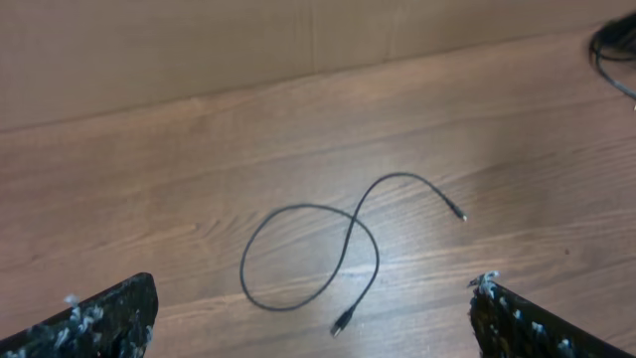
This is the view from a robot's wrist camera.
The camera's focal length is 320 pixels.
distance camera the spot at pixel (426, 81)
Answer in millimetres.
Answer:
631 millimetres
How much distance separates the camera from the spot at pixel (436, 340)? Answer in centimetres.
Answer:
46.6 centimetres
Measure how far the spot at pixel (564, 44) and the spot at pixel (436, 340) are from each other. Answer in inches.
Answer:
25.1 inches
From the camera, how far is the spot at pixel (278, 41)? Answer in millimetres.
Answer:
552 millimetres
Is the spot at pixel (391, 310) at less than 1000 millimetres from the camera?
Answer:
yep
